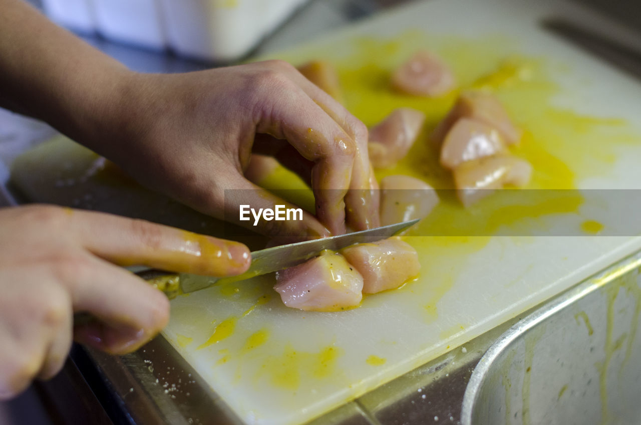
I want to know how far the knife is from the camera. Use centimetres.
41.0
How far back from the lens is the point at (x=124, y=317) (centimetres)?
34.7
I'd like the distance from the camera to the raw chicken piece at (x=320, y=284). Use centimetres.
41.5
What's the distance from my viewpoint to the point at (x=78, y=124) (centimetres)?
45.6
How far is the point at (x=137, y=208) from me, looking through this camera (centimetres)?
49.2
what depth is the point at (x=32, y=158) at
Use centimetres.
52.7
